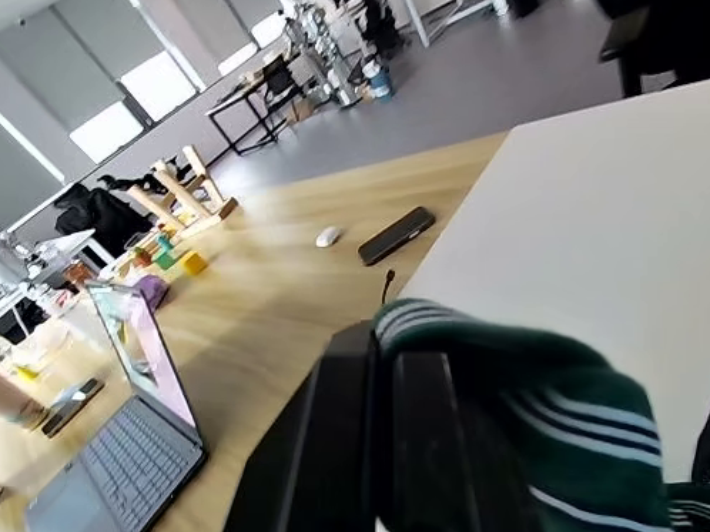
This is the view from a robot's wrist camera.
the spot at pixel column 669, row 287 distance from viewpoint - 39 cm
range the spot at pixel column 610, row 482 to the spot at pixel column 590, row 166 - 59 cm
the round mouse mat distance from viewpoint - not found
